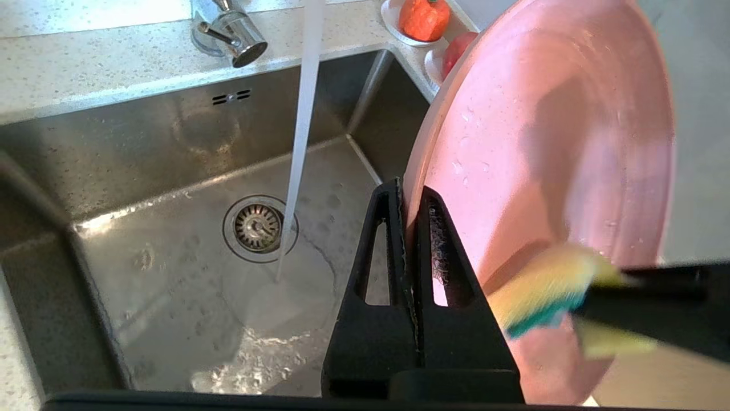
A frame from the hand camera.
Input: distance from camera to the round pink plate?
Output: 18.9 cm.
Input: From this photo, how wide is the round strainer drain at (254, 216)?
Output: 8.8 cm.
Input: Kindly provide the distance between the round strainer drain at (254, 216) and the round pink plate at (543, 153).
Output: 46.7 cm.
